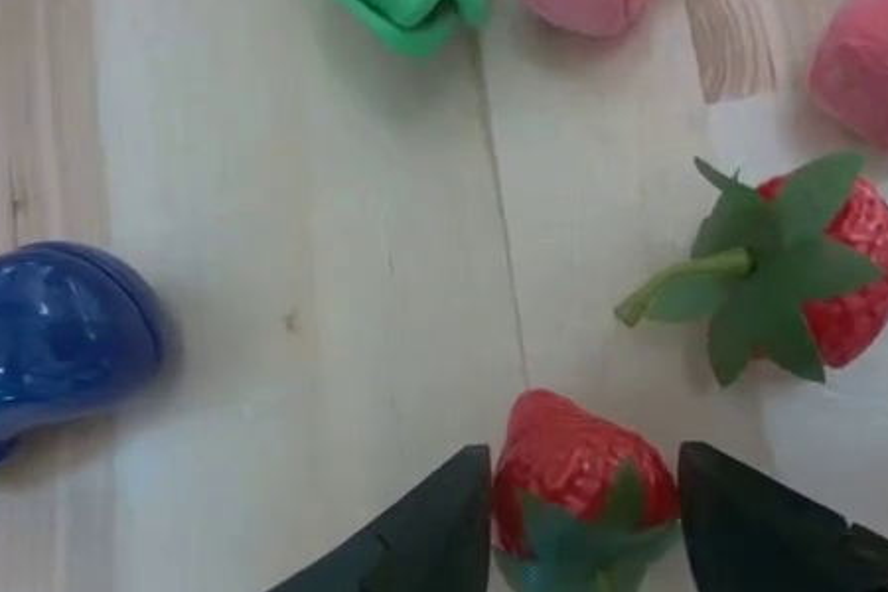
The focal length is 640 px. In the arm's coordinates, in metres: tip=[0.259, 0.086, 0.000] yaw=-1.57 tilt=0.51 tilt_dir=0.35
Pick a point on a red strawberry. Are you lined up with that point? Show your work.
Red strawberry: at (569, 450)
Where the gripper would land: (587, 466)
Error right in the picture ~ -0.002 m
Error up in the picture ~ 0.003 m
Picture right, in the arm's axes = (cos(yaw), sin(yaw)) = (cos(-1.57), sin(-1.57)) = (0.001, -1.000)
Picture up, in the arm's axes = (-sin(yaw), cos(yaw)) = (1.000, 0.001)
Move = error right * picture right + error up * picture up = -0.002 * (0.001, -1.000) + 0.003 * (1.000, 0.001) = (0.003, 0.002) m
New position = tip + move = (0.259, 0.086) + (0.003, 0.002) = (0.262, 0.088) m
Distance to move = sqrt(0.003**2 + 0.002**2) = 0.004 m
Lined up (within 0.02 m)? 0.004 < 0.02, so yes
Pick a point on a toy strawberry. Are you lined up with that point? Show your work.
Toy strawberry: at (796, 277)
Where the gripper would land: (587, 466)
Error right in the picture ~ 0.032 m
Error up in the picture ~ 0.029 m
Picture right, in the arm's axes = (cos(yaw), sin(yaw)) = (cos(-1.57), sin(-1.57)) = (0.001, -1.000)
Picture up, in the arm's axes = (-sin(yaw), cos(yaw)) = (1.000, 0.001)
Move = error right * picture right + error up * picture up = 0.032 * (0.001, -1.000) + 0.029 * (1.000, 0.001) = (0.029, -0.032) m
New position = tip + move = (0.259, 0.086) + (0.029, -0.032) = (0.288, 0.054) m
Distance to move = sqrt(0.029**2 + (-0.032)**2) = 0.043 m
Lined up (within 0.02 m)? 0.043 >= 0.02, so no
